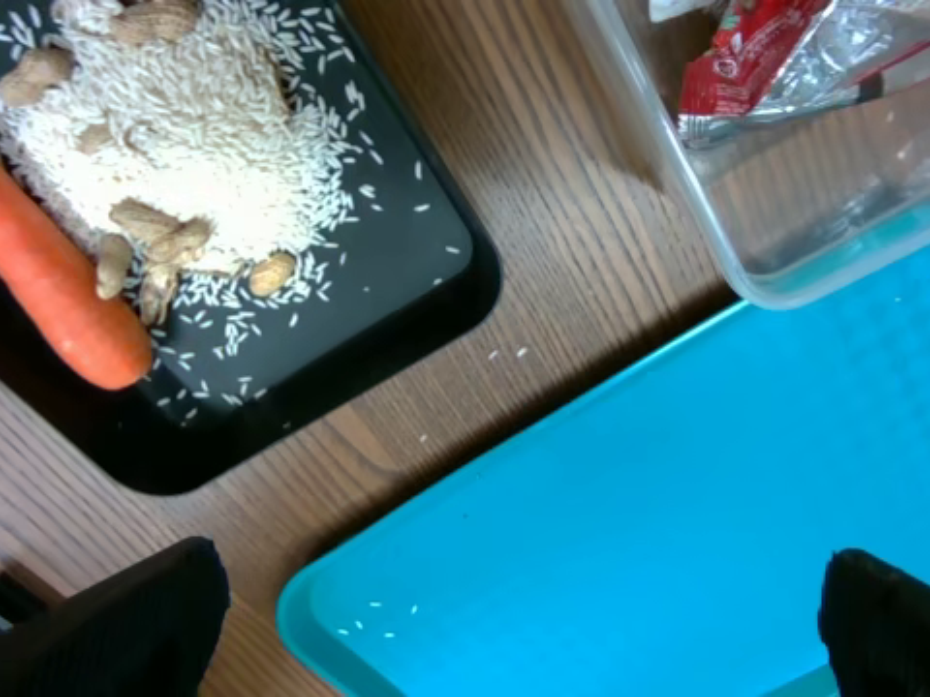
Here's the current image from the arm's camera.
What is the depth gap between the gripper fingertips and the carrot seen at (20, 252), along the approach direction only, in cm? 15.2
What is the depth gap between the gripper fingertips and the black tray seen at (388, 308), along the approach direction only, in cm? 19.1
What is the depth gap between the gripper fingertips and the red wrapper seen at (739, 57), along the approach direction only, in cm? 16.4
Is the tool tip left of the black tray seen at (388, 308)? no
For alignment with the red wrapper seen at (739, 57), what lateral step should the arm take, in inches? right: 2.9
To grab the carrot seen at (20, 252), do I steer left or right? left
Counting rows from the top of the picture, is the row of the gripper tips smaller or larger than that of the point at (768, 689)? smaller
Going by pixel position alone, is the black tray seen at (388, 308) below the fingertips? no
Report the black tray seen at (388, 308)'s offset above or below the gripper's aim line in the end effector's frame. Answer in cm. down: 3.6
